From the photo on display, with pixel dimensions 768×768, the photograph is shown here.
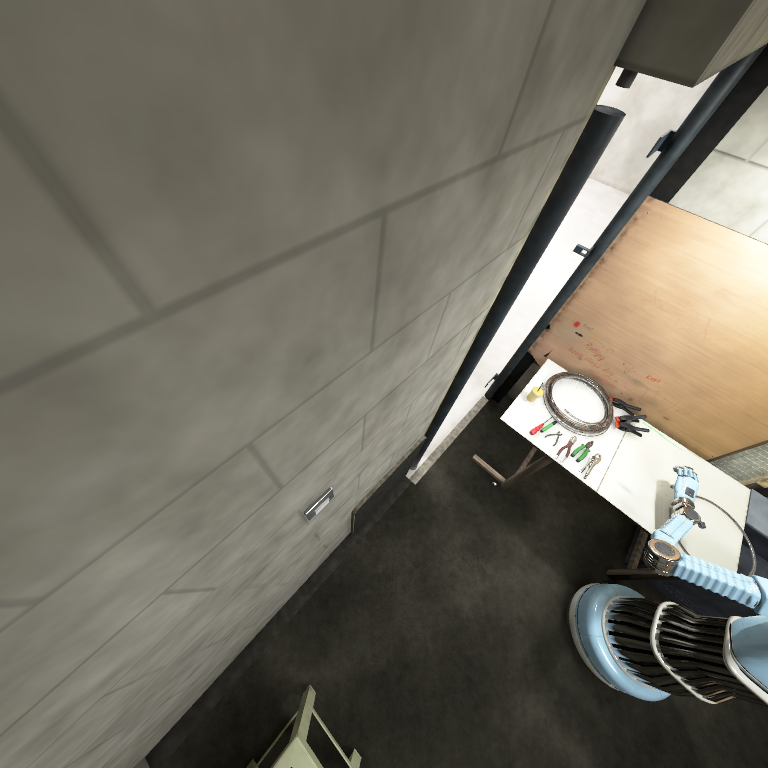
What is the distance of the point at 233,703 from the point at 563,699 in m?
1.67

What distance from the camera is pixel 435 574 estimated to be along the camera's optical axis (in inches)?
71.36

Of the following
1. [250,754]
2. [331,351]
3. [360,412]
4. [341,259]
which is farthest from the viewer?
[250,754]

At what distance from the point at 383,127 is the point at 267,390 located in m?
0.24

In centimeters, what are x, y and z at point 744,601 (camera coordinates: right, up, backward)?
(118.0, -71.2, -97.9)

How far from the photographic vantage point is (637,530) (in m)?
2.06

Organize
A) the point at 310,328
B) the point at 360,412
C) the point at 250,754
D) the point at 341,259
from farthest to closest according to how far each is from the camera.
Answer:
the point at 250,754, the point at 360,412, the point at 310,328, the point at 341,259

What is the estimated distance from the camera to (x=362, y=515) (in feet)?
5.27

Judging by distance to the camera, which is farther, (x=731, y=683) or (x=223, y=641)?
(x=731, y=683)

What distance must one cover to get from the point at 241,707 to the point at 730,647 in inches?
81.07

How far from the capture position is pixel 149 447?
0.775 feet

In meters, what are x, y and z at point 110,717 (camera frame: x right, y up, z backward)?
(-0.546, -0.666, -0.597)

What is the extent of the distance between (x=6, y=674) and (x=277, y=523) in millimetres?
364

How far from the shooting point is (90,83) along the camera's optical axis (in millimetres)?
109

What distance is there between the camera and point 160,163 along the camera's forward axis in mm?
136

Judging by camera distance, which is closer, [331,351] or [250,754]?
[331,351]

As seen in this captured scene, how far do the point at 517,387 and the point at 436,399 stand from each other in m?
1.59

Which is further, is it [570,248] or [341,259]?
[570,248]

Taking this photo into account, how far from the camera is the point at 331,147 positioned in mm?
193

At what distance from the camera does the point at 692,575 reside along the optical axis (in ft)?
3.42

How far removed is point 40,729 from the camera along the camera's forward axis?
40.1 cm

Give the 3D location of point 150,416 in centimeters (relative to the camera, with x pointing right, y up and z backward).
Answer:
(-17.1, -2.4, -21.9)

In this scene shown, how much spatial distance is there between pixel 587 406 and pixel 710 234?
92.4cm
